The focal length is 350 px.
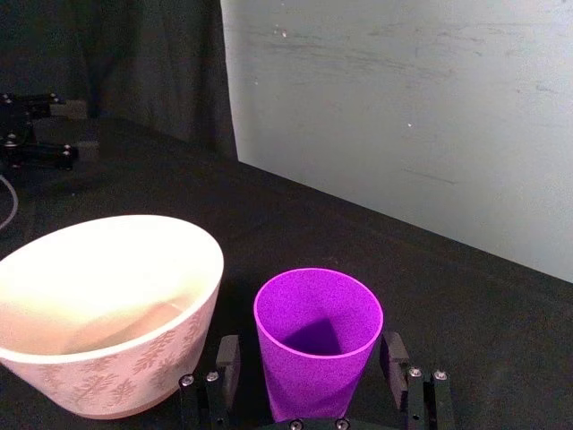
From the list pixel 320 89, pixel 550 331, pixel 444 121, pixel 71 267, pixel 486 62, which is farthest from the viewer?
pixel 320 89

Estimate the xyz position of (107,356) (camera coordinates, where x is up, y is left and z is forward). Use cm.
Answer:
(-6.1, 7.7, 15.2)

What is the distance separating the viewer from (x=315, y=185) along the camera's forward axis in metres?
0.875

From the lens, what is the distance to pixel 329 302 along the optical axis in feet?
0.683

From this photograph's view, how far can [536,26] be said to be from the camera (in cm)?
50.2

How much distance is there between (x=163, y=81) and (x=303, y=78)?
342mm

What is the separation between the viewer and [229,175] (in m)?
0.526

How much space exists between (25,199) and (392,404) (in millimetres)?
477

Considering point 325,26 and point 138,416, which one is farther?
point 325,26

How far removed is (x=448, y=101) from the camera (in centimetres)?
61.0

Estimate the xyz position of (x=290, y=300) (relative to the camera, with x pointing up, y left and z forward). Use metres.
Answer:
(-0.050, -0.003, 0.207)

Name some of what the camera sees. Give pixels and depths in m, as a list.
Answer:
- cup (319,322): 0.215 m

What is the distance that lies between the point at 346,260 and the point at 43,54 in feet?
2.391

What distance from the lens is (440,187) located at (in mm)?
674

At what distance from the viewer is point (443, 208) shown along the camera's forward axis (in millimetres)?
684

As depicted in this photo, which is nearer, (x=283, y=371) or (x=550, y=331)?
(x=283, y=371)

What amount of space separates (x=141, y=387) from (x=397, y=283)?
23.0 cm

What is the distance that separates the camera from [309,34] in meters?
0.736
